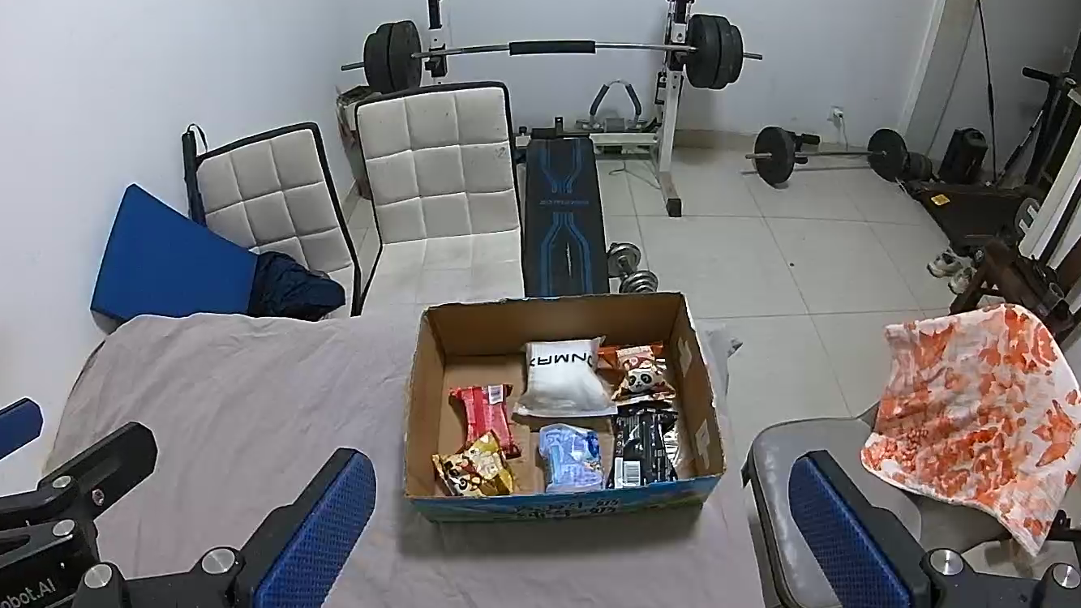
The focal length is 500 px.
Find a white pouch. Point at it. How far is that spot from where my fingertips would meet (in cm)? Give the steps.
Where the fingertips would meet: at (587, 447), depth ≈ 12.9 cm
White pouch: at (565, 377), depth ≈ 60.7 cm
Forward = object depth − fingertip depth = 60.7 − 12.9 = 47.8 cm
Right of the fingertips ≈ -2.3 cm
Down from the fingertips ≈ 4.6 cm
Total distance = √(forward² + right² + down²) = √(47.8² + (-2.3)² + 4.6²) = 48.1 cm
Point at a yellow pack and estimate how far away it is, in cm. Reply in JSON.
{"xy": [474, 464], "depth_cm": 54.1}
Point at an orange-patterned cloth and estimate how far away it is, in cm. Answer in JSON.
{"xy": [980, 401], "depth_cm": 68.4}
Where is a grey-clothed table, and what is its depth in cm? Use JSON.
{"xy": [259, 393], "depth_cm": 63.6}
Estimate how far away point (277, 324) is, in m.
0.723
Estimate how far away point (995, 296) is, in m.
1.654
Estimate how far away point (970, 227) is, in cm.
199.5
